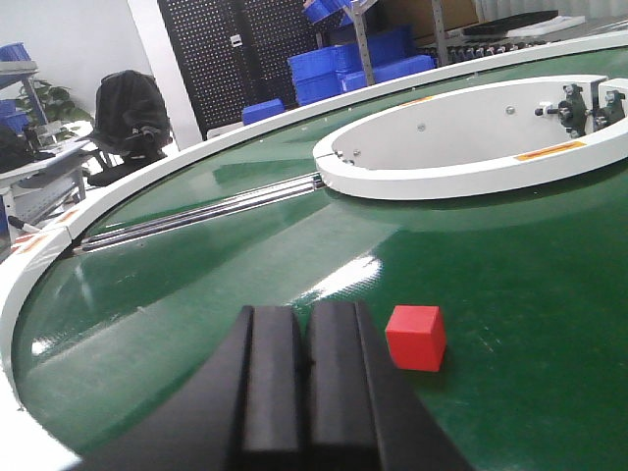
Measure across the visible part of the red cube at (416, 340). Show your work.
Physical span ≈ 4.8 cm
Endpoints: (416, 305), (416, 370)
Span in pixels = 370 - 305 = 65 px
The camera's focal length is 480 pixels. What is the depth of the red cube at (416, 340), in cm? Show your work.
Depth = focal length * physical span / span in pixels = 480 * 4.8 / 65 = 35.4 cm
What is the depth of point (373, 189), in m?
0.711
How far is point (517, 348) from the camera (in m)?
0.361
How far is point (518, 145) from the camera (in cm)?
112.1
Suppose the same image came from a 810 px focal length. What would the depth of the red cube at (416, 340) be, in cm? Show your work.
Depth = focal length * physical span / span in pixels = 810 * 4.8 / 65 = 59.8 cm
